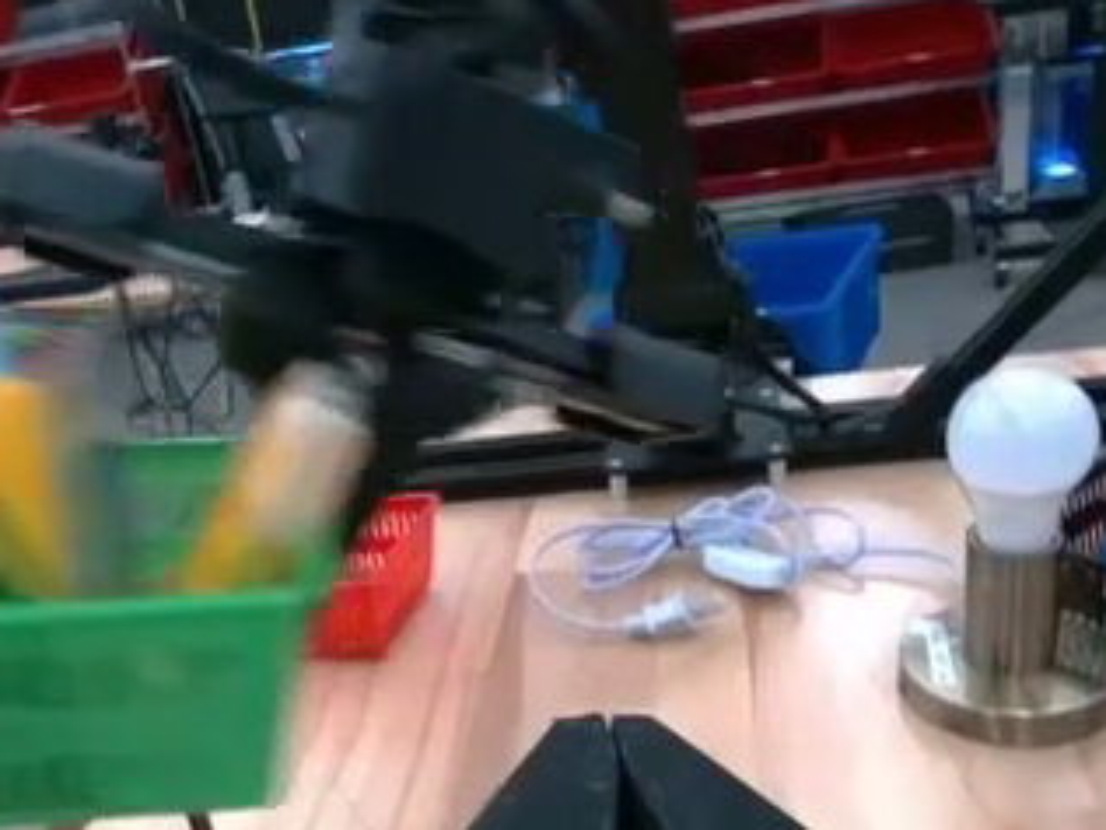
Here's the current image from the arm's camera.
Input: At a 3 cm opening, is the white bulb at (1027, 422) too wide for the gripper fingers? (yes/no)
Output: Yes.
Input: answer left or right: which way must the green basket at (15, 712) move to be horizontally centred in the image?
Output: Right.
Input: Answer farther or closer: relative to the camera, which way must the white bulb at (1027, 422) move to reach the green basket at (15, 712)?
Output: Closer.
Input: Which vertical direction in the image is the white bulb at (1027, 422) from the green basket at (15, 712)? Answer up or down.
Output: Up.
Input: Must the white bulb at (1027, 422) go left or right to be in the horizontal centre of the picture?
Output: Left.
